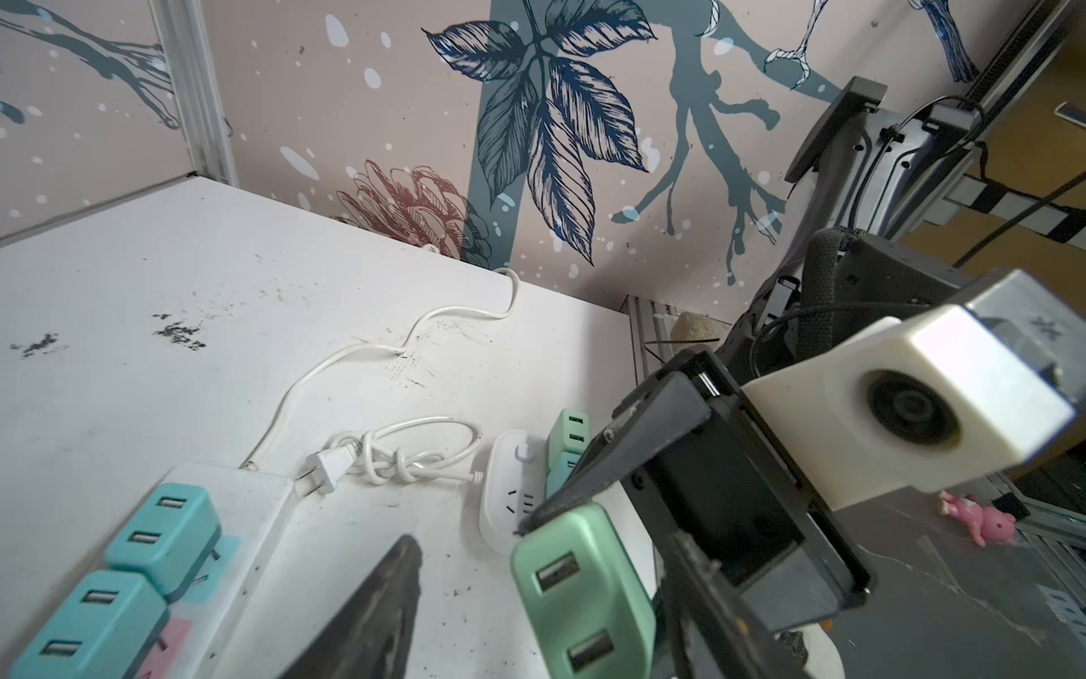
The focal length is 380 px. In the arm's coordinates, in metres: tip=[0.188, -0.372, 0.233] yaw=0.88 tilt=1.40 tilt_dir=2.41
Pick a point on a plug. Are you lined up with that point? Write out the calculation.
Plug: pixel (581, 587)
Spot straight below the gripper: (525, 578)
Gap right in the picture ≈ 0.015 m
Gap up in the picture ≈ -0.002 m
Picture right, in the arm's axes = (cos(yaw), sin(yaw)) = (cos(0.88), sin(0.88)) = (0.637, 0.771)
Picture up, in the arm's axes = (-sin(yaw), cos(yaw)) = (-0.771, 0.637)
Move = gap right * picture right + gap up * picture up = 0.015 * (0.637, 0.771) + (-0.002) * (-0.771, 0.637) = (0.011, 0.010) m
Goal = tip + move = (0.188, -0.372) + (0.011, 0.010) = (0.199, -0.362) m
Length of the move = sqrt(0.011^2 + 0.010^2) = 0.015 m
Lined up (within 0.02 m)? 0.015 < 0.02, so yes
